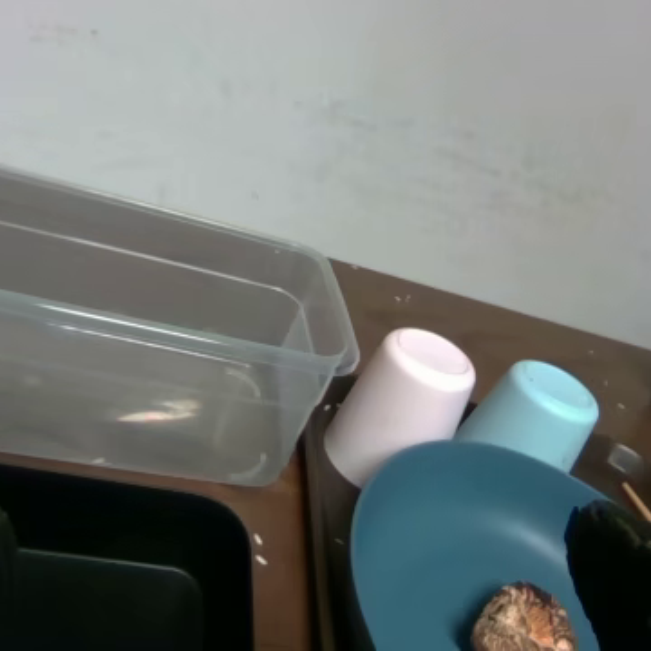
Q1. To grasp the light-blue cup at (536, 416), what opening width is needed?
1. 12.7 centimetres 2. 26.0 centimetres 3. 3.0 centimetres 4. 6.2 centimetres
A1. 4. 6.2 centimetres

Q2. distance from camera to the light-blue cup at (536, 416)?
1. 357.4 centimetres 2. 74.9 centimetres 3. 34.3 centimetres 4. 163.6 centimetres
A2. 3. 34.3 centimetres

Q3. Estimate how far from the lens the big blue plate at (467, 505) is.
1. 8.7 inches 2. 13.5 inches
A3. 2. 13.5 inches

